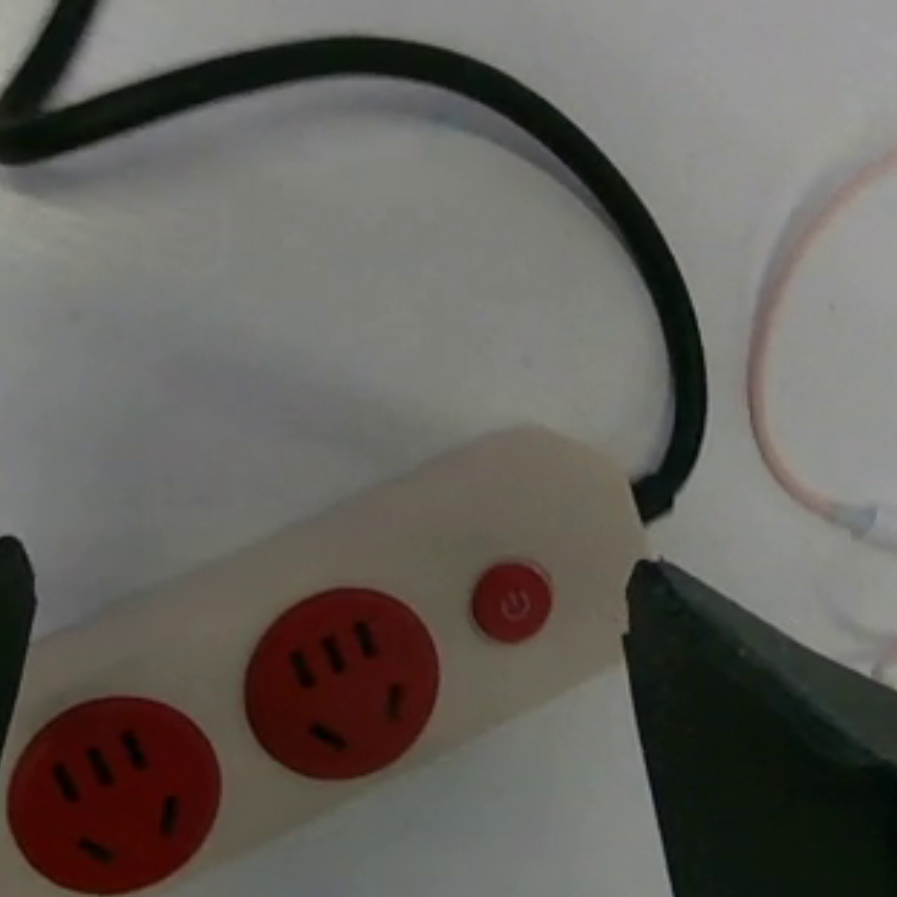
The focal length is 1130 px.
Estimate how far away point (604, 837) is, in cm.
26.5
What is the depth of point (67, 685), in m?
0.20
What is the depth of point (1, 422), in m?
0.21
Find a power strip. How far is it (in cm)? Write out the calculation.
Position in the image: (237, 699)
Edges: (201, 571), (324, 813)
Apparent span = √((324 - 201)² + (813 - 571)²) = 271 px
True span ≈ 5.1 cm
Depth = focal length · true span / apparent span = 1130 · 5.1 / 271 = 21.3 cm
